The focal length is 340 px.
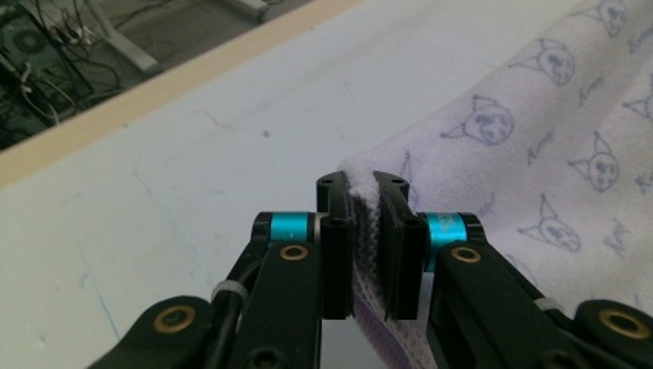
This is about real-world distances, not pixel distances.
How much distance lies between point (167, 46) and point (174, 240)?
5.235 feet

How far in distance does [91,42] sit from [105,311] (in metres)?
1.855

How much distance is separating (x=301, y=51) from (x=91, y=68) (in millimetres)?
1558

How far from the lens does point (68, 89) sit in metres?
1.280

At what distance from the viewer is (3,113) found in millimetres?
1114

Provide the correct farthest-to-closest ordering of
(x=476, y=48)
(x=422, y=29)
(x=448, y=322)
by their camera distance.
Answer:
(x=422, y=29) > (x=476, y=48) > (x=448, y=322)

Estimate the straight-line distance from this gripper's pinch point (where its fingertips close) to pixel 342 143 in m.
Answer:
0.138

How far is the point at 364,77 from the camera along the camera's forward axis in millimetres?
290

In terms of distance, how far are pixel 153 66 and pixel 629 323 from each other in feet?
5.127

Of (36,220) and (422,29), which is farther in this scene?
(422,29)

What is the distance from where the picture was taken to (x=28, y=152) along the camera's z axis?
0.956 feet

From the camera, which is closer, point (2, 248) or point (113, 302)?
point (113, 302)

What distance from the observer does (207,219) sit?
0.217 metres

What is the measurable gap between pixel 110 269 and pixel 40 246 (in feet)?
0.187

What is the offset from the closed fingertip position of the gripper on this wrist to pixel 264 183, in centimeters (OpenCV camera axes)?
(-5.3, -0.8, 11.7)

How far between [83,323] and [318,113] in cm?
20.4

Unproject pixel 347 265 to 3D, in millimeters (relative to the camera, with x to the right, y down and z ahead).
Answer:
(5, 20, 81)

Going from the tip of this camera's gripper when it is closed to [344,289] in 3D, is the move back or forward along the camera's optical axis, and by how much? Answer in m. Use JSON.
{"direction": "back", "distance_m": 0.032}

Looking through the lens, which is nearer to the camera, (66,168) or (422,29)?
(66,168)

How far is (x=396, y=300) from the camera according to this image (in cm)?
8.1

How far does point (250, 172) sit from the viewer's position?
0.777 ft

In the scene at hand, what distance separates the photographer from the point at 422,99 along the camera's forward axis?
0.269m

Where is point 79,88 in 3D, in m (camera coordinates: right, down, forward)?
(-0.976, -0.380, 1.307)

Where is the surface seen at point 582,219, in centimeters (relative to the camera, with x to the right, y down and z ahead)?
(12.9, 1.7, 16.7)

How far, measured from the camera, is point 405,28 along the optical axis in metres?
0.331

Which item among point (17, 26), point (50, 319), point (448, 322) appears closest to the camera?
point (448, 322)

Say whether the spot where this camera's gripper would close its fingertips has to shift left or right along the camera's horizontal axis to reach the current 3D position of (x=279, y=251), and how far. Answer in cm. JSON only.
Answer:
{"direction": "left", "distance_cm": 2.0}
